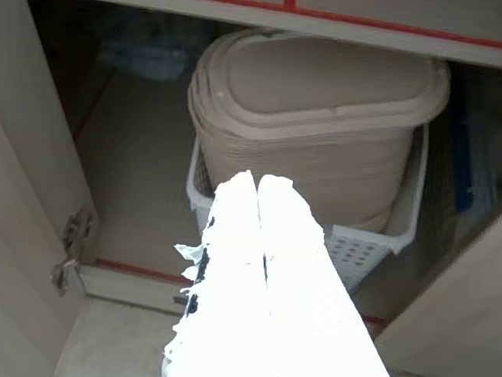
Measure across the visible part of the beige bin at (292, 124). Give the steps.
Physical span: about 22.5 cm
Endpoints: (190, 106), (409, 146)
Span in the image = sqrt((409 - 190)^2 + (146 - 106)^2) = 223 px
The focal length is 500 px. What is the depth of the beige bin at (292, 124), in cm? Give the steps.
Depth = focal length * physical span / span in the image = 500 * 22.5 / 223 = 50.4 cm
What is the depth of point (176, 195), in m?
0.790
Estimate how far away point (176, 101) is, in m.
0.875
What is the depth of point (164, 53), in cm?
90.7
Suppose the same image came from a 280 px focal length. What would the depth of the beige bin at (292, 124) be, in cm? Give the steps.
Depth = focal length * physical span / span in the image = 280 * 22.5 / 223 = 28.3 cm
